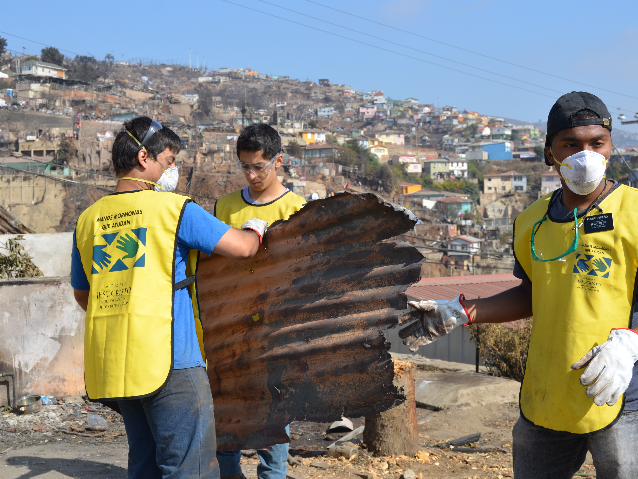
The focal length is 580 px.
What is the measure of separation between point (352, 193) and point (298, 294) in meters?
0.47

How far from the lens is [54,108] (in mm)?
71849

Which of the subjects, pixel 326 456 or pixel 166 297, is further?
pixel 326 456

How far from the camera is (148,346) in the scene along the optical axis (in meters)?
2.02

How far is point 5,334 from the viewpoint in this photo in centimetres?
575

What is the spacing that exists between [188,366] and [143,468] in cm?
47

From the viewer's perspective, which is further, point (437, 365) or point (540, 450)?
point (437, 365)

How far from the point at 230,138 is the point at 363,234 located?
67.7 m

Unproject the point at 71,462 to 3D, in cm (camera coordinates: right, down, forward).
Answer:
(-179, 162, 424)

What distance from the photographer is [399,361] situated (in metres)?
4.91

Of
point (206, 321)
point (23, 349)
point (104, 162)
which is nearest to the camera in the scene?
point (206, 321)

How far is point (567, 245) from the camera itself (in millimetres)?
1907

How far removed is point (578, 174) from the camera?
74.0 inches

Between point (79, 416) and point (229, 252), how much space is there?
448 centimetres

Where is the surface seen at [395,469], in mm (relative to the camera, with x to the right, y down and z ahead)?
(600, 1802, 4525)

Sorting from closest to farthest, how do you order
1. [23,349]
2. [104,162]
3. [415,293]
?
[23,349] → [415,293] → [104,162]

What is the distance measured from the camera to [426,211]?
208 feet

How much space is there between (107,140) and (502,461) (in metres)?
58.0

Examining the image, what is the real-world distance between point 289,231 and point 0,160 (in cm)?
5204

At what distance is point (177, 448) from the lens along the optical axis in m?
2.04

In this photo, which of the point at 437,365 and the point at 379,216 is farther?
the point at 437,365

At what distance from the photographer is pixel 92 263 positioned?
7.08 feet

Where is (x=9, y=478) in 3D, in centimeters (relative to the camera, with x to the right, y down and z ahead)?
(-204, 157, 385)
